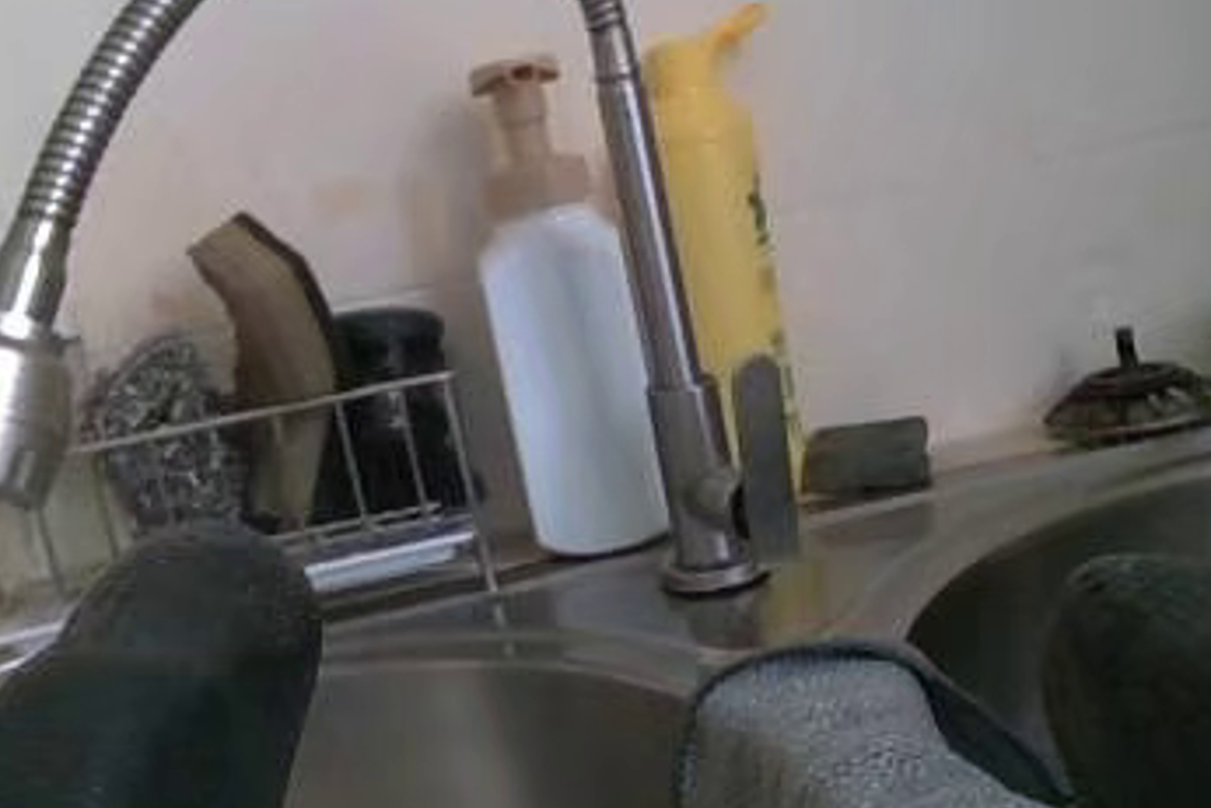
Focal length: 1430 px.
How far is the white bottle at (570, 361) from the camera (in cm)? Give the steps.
Physical size ≈ 18.8 cm
Edge pixels: (510, 60), (608, 550)
Size in the image = √((608 − 510)² + (550 − 60)²) = 500 px
Depth = focal length × physical size / size in the image = 1430 × 18.8 / 500 = 53.8 cm
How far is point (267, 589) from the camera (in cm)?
9.2
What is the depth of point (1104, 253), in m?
0.62
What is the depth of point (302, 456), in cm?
52.7
